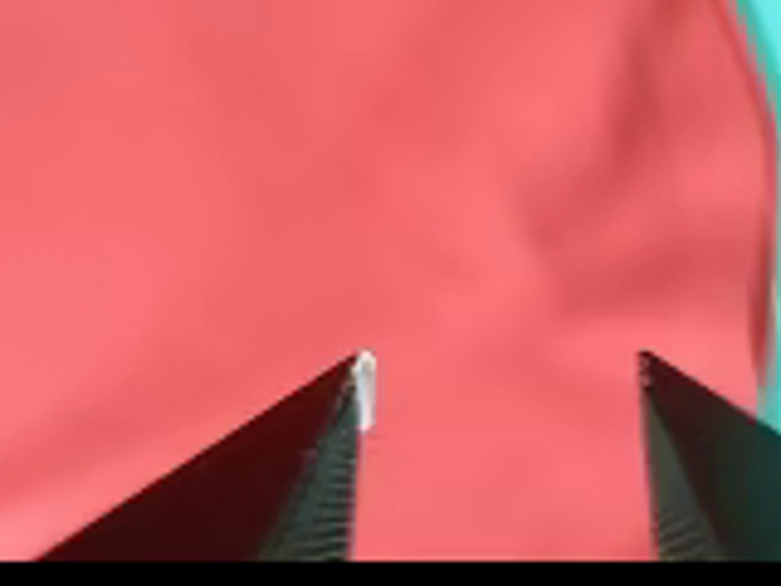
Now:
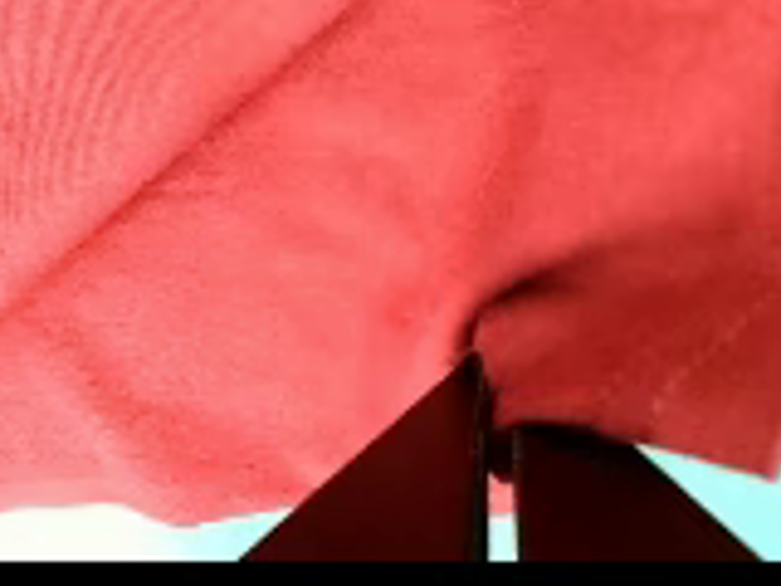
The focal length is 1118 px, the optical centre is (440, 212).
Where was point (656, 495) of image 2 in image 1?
on the gripper
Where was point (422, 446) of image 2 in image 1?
on the gripper
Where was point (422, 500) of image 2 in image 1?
on the gripper
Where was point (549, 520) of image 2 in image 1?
on the gripper
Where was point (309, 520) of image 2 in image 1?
on the gripper
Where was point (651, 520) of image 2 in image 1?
on the gripper
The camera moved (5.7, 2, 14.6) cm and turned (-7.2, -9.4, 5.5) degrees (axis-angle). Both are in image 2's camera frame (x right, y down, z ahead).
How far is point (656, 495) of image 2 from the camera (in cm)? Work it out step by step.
In image 1: it moves with the camera, so can't triangulate
Depth ≈ 11.7 cm
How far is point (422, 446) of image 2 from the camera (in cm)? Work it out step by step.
In image 1: it moves with the camera, so can't triangulate
Depth ≈ 13.1 cm
